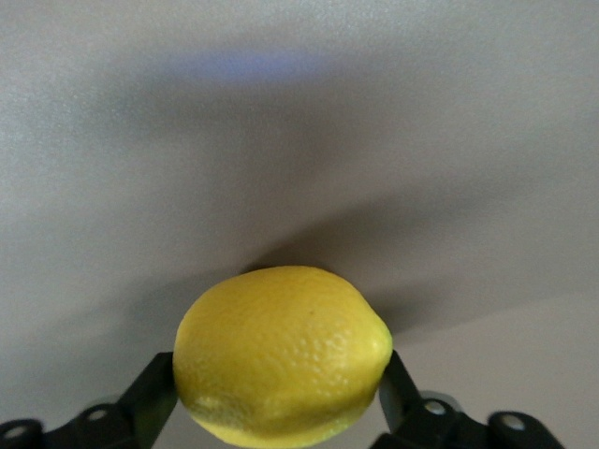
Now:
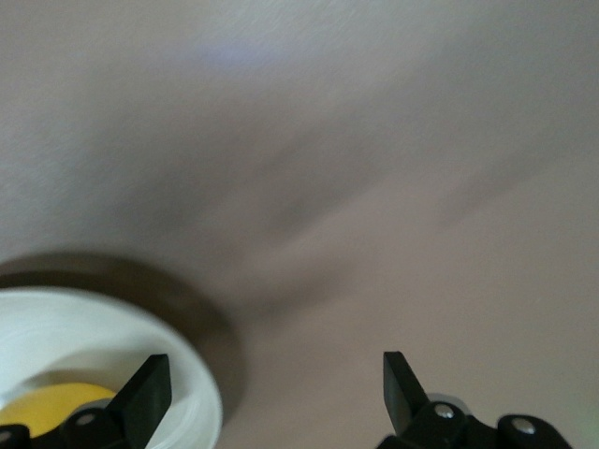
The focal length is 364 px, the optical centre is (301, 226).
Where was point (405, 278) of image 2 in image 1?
[46, 362]
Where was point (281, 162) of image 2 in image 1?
out of view
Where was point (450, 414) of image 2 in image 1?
on the gripper
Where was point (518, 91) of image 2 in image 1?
[142, 158]
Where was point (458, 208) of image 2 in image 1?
[93, 296]
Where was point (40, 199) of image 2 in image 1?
out of view
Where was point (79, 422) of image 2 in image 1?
on the gripper
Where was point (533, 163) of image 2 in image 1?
[193, 263]
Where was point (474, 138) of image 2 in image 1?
[90, 211]
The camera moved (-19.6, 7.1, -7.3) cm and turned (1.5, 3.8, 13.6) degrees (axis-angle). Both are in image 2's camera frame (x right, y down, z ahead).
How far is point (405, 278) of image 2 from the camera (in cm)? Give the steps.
In image 1: (46, 362)
Lens distortion: small
Corrected for the turn = (46, 362) rotated by (-1.5, -3.8, -13.6) degrees = (49, 443)
Disparity in x = 49 - 405 = -356 px
Pixels from centre = 49 - 301 = -252 px
Depth = (focal length * move right - pixels from centre * move ahead) / disparity = (364 * (-19.6) - (-252) * (-7.3)) / (-356) = (-7134.4 - 1839.6) / (-356) = -8974 / (-356) = 25.2 cm
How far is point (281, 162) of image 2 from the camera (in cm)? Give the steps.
In image 1: out of view, so can't triangulate
Depth ~ 20.4 cm
